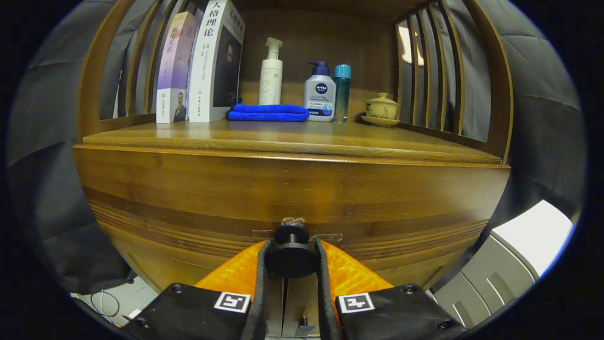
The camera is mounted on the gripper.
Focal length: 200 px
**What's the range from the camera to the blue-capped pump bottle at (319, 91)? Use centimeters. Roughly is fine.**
34

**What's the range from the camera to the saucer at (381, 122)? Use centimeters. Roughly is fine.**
39

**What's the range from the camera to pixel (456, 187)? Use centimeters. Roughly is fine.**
16

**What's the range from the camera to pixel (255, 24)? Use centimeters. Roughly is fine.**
38

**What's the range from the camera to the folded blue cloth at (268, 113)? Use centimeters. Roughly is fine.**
30

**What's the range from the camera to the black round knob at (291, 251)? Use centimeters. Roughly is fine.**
12

